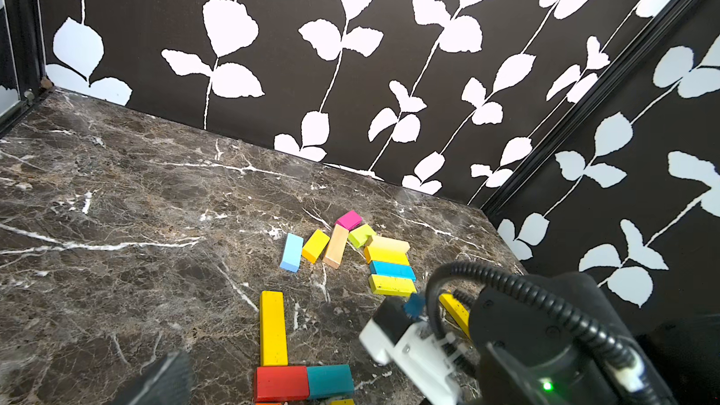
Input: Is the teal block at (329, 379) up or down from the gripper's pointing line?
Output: Down.
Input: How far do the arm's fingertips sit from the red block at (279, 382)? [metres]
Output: ~0.287 m.
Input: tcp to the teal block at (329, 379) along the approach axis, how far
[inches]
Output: ~6.5 in.
